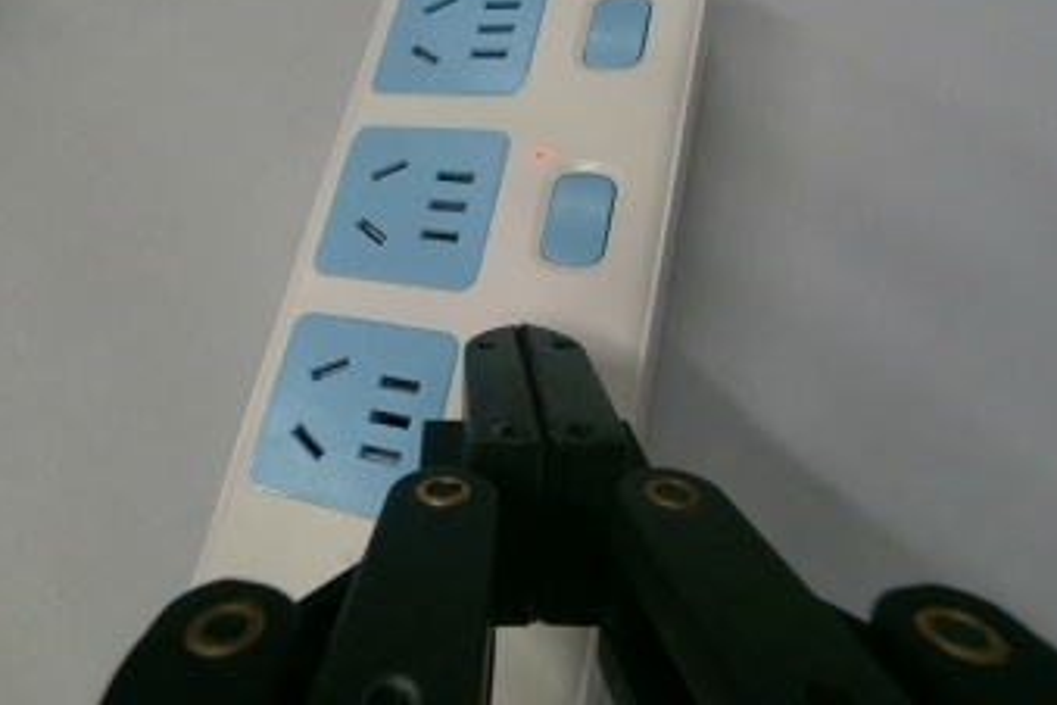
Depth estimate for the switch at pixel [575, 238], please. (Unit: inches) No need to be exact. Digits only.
5
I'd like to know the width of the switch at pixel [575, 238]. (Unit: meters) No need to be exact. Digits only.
0.01
